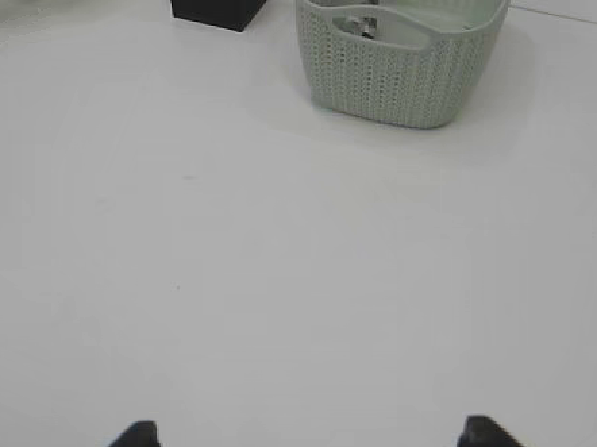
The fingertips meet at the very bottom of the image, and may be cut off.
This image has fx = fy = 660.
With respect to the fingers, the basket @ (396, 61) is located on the right.
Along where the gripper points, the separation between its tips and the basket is 16 inches.
